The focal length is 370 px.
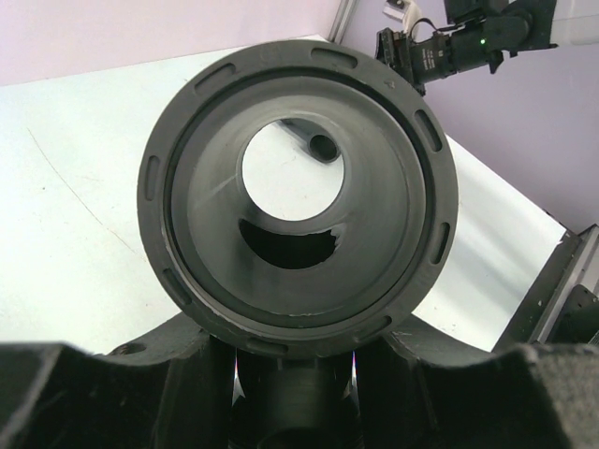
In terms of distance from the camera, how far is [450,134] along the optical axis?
84.5 cm

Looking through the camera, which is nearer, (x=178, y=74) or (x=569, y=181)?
(x=178, y=74)

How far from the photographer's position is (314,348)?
0.265 ft

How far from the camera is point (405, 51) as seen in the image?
50.4 centimetres

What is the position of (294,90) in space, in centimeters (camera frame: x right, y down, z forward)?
(-0.2, -2.9, 7.5)

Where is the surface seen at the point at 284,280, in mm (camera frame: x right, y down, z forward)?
(-5, 14, 104)

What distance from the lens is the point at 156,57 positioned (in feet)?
2.214

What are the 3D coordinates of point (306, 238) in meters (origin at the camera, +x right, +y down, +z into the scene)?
(0.001, 0.002, 0.115)

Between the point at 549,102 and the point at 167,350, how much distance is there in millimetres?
846

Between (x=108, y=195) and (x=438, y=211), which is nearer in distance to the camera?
(x=438, y=211)

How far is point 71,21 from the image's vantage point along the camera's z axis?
1.792 feet

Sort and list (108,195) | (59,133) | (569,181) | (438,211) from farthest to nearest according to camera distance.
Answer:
(569,181), (59,133), (108,195), (438,211)

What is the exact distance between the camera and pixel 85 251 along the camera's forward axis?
39.7 centimetres

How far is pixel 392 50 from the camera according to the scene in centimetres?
50.8

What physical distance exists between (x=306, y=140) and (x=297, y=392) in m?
0.569

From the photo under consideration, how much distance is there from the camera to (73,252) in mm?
393

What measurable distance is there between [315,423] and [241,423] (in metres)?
0.024

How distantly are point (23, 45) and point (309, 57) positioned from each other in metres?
0.648

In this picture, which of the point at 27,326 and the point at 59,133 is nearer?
the point at 27,326

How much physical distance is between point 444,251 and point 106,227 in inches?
16.88

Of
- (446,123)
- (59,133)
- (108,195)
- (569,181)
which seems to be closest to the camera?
(108,195)

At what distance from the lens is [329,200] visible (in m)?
0.551

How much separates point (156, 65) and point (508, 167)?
737 mm
